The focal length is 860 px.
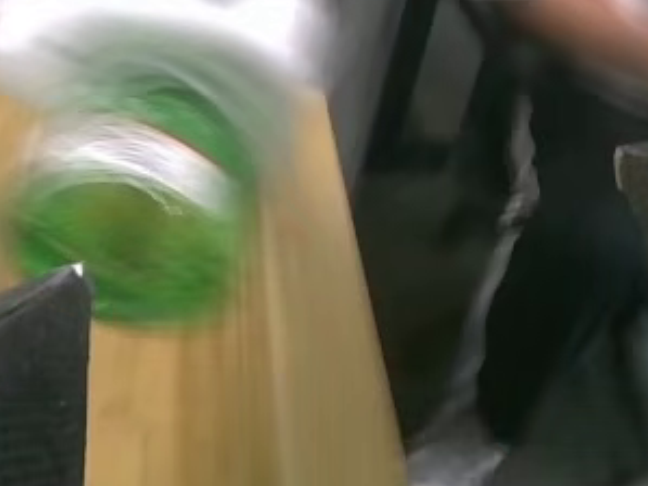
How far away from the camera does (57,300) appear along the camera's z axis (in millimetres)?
99

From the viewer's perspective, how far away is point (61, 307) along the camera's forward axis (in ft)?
0.328

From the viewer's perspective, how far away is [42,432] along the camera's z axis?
0.087 metres

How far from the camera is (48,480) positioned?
0.085m

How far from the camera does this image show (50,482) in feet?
0.282

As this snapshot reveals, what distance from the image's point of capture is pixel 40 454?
0.085 meters

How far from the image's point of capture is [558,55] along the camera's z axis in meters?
0.910
